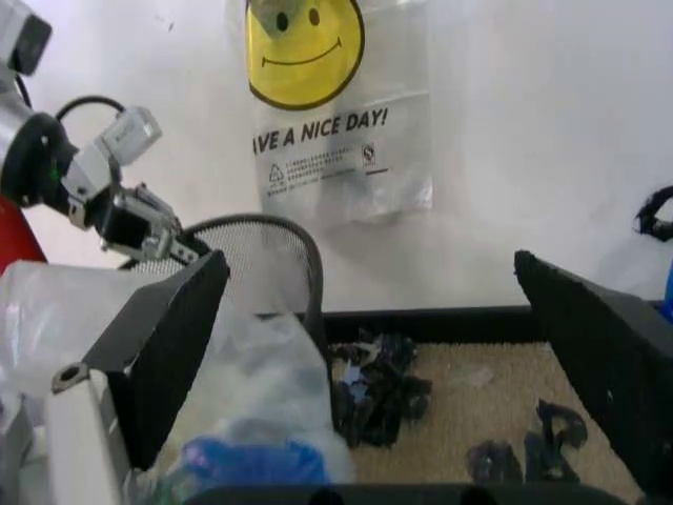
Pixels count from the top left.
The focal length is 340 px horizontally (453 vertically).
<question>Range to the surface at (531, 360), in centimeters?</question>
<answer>50.5 cm</answer>
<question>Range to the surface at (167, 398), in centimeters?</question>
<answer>8.3 cm</answer>
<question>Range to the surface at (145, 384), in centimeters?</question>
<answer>7.3 cm</answer>
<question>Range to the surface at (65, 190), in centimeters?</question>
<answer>30.3 cm</answer>
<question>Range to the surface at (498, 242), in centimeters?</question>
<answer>49.0 cm</answer>
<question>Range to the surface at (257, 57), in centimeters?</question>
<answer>40.0 cm</answer>
